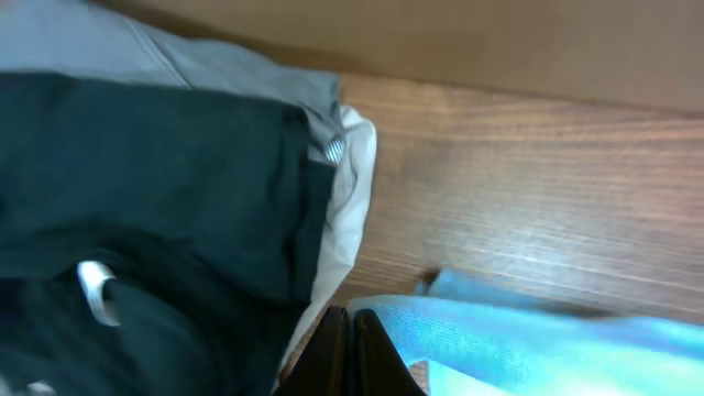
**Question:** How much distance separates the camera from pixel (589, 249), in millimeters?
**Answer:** about 244 millimeters

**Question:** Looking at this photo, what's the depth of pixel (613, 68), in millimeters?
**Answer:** about 213 millimeters

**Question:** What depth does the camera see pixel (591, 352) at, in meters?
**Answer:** about 0.223 meters

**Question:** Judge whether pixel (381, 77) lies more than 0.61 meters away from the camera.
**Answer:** nope

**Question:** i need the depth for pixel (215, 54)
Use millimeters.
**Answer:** about 229 millimeters

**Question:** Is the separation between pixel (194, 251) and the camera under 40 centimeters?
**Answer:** yep

